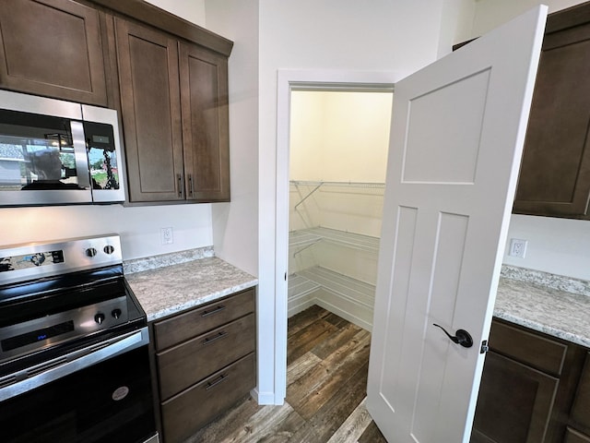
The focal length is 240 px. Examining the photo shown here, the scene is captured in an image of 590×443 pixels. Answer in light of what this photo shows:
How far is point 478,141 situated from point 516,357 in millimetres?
1055

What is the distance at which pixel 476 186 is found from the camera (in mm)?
923

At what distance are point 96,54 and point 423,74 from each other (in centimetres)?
155

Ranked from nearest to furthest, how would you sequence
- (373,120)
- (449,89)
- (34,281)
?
1. (449,89)
2. (34,281)
3. (373,120)

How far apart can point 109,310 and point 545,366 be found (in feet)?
6.67

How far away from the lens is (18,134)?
38.6 inches

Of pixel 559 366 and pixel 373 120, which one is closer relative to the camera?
pixel 559 366

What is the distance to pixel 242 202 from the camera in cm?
161

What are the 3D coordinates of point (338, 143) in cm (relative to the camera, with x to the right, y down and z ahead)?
(48, -85, 263)

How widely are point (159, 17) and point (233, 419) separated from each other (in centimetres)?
243

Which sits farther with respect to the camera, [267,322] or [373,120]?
[373,120]

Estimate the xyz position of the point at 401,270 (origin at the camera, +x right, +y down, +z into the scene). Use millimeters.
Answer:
(582, 270, 1313)

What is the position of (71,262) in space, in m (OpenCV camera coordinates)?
(-1.21, 0.22, 1.30)

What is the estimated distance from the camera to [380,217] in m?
2.40

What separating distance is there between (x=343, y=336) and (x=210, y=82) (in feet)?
8.26

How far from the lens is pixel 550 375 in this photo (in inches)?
42.5

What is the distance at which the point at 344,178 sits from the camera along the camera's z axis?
8.61 feet

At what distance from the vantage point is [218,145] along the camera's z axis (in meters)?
1.61

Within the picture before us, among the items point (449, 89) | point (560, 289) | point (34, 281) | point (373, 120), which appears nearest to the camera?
point (449, 89)

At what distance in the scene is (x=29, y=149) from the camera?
3.32 feet

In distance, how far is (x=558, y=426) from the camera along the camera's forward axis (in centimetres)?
108

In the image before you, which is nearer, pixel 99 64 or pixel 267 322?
pixel 99 64

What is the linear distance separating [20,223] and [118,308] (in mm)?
716
